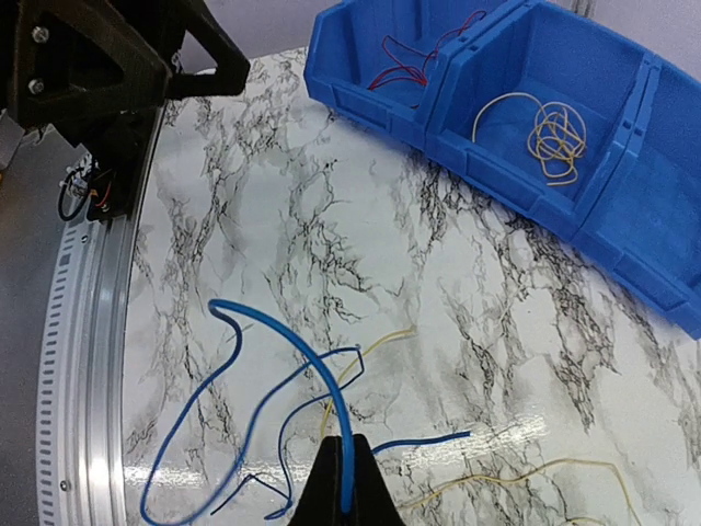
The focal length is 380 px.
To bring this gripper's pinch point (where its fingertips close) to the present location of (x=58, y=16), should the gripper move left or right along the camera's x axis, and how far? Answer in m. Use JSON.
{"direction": "left", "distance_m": 0.098}

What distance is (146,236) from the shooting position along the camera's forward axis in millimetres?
365

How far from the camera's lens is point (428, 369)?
270mm

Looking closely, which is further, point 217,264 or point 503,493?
point 217,264

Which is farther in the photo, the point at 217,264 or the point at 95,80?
the point at 217,264

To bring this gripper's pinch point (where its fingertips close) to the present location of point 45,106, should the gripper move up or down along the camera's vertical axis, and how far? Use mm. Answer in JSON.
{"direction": "up", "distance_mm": 110}

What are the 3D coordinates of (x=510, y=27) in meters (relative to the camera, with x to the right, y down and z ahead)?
(0.166, -0.228, 0.297)

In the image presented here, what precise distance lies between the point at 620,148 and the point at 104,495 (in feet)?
1.640

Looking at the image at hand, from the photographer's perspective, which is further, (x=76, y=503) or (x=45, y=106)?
(x=76, y=503)

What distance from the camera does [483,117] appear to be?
37.5 cm

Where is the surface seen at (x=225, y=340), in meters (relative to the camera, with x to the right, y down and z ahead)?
(-0.097, 0.067, 0.301)

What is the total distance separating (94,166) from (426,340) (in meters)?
0.451

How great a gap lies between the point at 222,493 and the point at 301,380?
0.111 meters

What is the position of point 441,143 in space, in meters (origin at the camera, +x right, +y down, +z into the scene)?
(0.086, -0.100, 0.305)

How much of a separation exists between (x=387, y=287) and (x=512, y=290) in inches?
4.12

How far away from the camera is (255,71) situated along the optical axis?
480 mm

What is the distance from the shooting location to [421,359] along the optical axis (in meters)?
0.275

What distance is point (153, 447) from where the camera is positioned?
26.3cm

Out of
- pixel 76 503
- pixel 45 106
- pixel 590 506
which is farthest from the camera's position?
pixel 76 503

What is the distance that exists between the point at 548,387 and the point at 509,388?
33 mm

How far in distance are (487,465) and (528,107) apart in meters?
0.374

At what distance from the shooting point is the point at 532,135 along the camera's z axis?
1.176ft

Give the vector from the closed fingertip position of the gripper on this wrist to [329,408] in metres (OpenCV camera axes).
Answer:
(-0.010, 0.057, 0.171)

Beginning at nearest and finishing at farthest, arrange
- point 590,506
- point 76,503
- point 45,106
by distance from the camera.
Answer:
point 45,106 < point 590,506 < point 76,503

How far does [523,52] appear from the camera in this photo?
361mm

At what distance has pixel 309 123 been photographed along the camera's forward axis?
0.409m

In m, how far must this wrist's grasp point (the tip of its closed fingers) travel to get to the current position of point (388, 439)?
0.178
